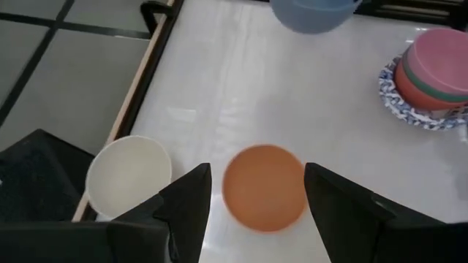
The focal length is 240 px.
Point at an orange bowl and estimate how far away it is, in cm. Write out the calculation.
Location: (264, 185)
Edge pixels: (259, 144), (267, 232)
Span in pixels = sqrt((267 - 259)^2 + (232 - 144)^2) = 88 px
Real span ≈ 16.5 cm
Distance from the camera = focal length * real span / span in pixels = 240 * 16.5 / 88 = 45.0 cm
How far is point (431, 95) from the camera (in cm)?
44.9
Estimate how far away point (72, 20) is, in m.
1.815
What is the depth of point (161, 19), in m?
0.635
